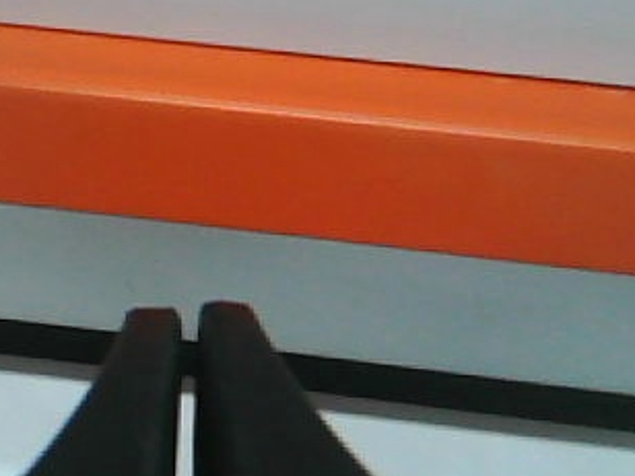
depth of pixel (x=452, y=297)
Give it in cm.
21.0
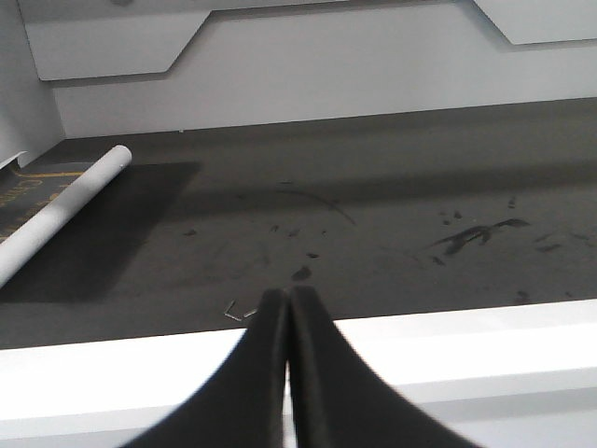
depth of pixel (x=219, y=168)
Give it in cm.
77.1
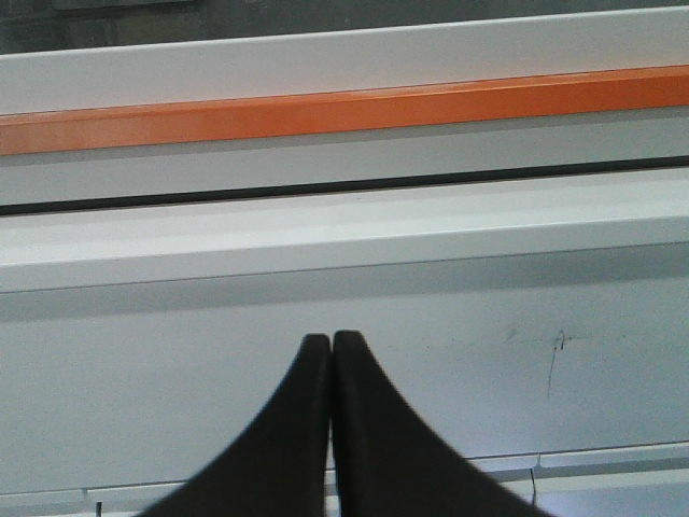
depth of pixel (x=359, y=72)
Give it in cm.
34.4
